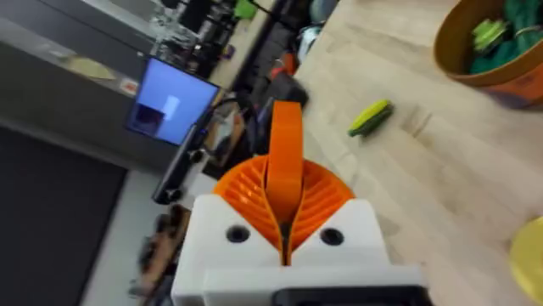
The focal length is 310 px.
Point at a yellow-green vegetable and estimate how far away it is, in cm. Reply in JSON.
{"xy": [368, 115], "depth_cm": 55.9}
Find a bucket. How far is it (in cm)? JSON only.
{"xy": [492, 42], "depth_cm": 37.5}
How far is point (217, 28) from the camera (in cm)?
389.9
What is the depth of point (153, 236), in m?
3.18
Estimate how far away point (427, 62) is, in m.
0.54
